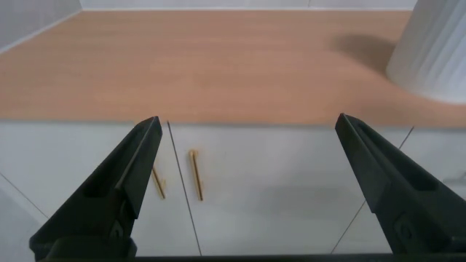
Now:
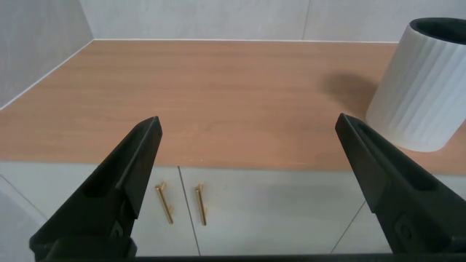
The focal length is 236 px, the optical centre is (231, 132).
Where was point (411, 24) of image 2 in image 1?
out of view
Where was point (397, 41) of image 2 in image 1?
[412, 8]
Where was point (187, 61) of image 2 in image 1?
[183, 26]
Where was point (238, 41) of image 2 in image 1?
[239, 9]
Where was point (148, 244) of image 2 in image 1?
[141, 227]
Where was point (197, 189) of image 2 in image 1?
[191, 152]
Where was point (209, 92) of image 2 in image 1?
[206, 52]
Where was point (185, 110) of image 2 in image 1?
[178, 67]
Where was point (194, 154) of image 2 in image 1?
[186, 108]
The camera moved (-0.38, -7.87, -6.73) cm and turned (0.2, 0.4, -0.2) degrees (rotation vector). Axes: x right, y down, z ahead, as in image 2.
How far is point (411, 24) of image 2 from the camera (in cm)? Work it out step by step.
Same point in image 1: out of view, so can't triangulate
Depth: about 37.8 cm
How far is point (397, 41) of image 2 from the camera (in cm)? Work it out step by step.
Same point in image 1: (412, 8)
Lens distortion: small
With the camera's turn undone = (412, 8) rotated by (-0.2, -0.4, 0.2) degrees = (409, 10)
Parallax in y = 10 - 41 = -31 px
Pixels from centre = 10 - 132 = -122 px
Depth = (focal length * move down - pixels from centre * move ahead) / parallax = (236 * (-7.87) - (-122) * (-6.73)) / (-31) = (-1857.32 - 821.06) / (-31) = -2678.38 / (-31) = 86.4 cm
